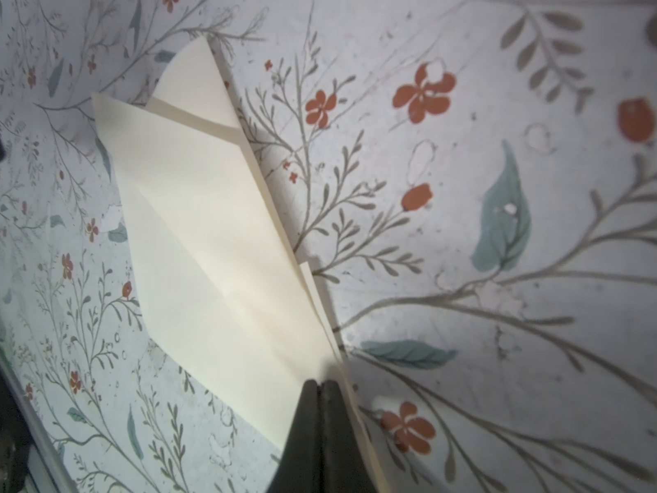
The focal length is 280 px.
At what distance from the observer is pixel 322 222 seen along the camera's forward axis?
100mm

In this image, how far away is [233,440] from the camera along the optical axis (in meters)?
0.123

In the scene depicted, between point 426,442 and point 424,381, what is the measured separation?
0.017 meters

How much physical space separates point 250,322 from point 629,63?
132 mm

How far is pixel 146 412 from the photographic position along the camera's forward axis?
154 millimetres

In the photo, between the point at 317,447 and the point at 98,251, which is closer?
the point at 317,447

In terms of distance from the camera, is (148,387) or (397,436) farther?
(148,387)

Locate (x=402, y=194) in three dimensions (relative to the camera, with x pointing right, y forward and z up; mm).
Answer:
(23, 87, 15)

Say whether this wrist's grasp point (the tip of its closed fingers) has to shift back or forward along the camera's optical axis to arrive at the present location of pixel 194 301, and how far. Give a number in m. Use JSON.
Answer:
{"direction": "forward", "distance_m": 0.036}

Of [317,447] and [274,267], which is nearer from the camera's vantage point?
[317,447]

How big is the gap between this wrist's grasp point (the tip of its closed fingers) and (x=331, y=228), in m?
0.055

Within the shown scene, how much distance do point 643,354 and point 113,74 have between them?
25.8 cm

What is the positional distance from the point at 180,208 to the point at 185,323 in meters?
0.052

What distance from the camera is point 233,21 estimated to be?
11.8 cm

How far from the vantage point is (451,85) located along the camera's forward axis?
0.079 m

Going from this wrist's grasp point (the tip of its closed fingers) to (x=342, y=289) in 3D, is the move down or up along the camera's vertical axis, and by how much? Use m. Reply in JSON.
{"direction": "up", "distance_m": 0.034}

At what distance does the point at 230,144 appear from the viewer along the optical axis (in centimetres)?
11.3

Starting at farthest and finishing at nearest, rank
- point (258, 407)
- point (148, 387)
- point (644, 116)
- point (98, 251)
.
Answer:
point (98, 251)
point (148, 387)
point (258, 407)
point (644, 116)

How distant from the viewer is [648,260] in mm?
62

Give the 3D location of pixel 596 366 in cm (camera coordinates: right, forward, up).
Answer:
(6.4, 6.7, -2.7)

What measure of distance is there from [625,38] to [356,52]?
0.222 ft

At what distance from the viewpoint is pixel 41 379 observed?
0.736 ft

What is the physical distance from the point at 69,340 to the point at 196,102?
0.640 feet

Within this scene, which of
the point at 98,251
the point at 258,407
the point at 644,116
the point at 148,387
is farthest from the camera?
the point at 98,251

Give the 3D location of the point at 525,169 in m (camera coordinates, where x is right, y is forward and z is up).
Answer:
(0.051, 0.072, 0.019)

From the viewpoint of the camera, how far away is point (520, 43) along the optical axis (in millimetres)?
72

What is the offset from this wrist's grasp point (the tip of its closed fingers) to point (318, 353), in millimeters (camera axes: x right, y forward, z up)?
(-1, 3, 13)
